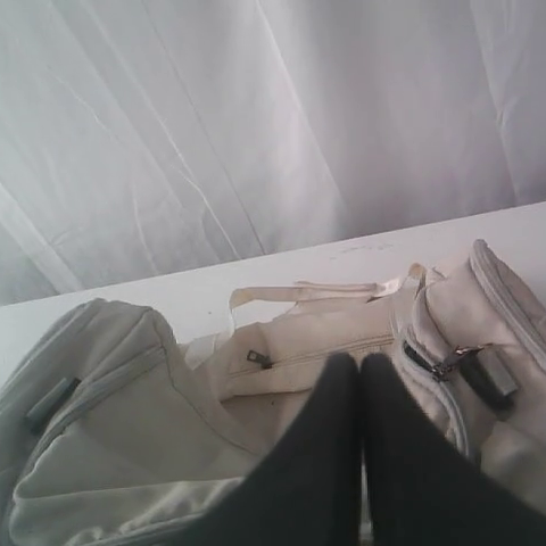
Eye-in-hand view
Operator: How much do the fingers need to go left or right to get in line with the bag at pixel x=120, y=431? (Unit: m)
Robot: left 0.176 m
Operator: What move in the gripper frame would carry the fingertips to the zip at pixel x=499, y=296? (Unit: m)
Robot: right 0.108 m, then down 0.095 m, then forward 0.256 m
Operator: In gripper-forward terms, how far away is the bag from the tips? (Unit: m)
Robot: ~0.265 m
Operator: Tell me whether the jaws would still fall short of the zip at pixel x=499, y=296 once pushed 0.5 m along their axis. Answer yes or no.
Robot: no
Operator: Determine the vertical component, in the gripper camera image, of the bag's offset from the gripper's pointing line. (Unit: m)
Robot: down 0.214 m
